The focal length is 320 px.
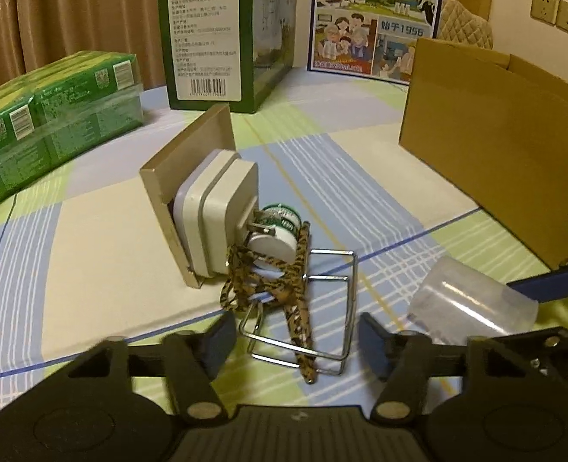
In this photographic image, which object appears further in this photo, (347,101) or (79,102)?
(347,101)

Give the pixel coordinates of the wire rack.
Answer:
(351, 303)

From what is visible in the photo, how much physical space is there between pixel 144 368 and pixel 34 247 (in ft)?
0.70

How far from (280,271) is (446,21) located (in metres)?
0.74

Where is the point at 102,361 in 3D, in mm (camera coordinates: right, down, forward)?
(-54, 38, 79)

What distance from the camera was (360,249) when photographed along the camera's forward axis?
0.732 feet

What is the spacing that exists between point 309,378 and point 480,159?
23.5 cm

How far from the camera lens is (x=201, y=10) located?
0.998 ft

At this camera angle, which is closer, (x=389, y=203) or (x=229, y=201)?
(x=229, y=201)

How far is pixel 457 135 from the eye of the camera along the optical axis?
0.26 m

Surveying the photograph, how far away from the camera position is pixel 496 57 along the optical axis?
308mm

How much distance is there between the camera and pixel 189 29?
0.32 meters

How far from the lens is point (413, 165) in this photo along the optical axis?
1.023 feet

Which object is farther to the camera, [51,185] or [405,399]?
[51,185]

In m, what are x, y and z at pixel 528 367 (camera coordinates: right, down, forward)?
(0.065, 0.036, 0.062)

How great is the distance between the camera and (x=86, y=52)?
0.38m

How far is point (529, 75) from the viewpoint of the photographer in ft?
1.01

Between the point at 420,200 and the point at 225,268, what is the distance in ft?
0.60
